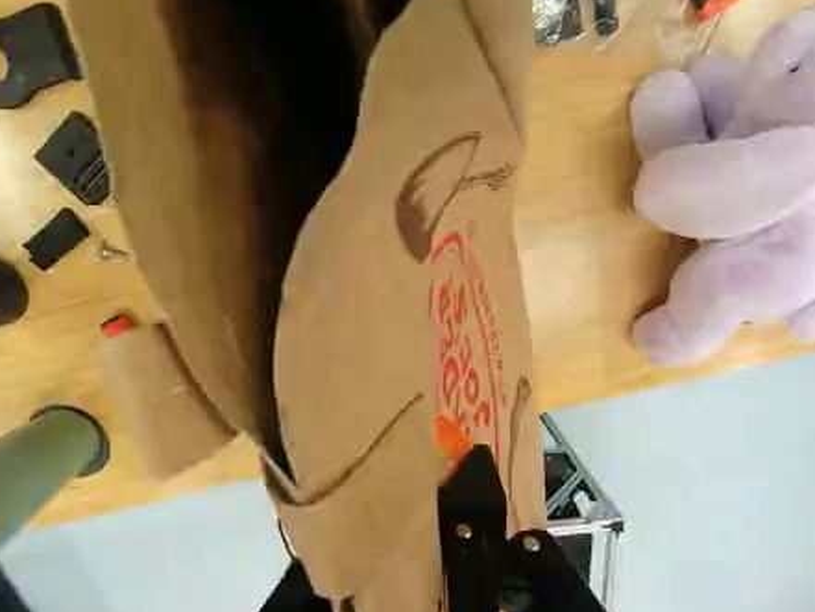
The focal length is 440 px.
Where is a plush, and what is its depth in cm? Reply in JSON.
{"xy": [766, 172], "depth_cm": 30.4}
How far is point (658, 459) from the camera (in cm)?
138.8
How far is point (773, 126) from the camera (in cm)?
30.6
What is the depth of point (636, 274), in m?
0.484
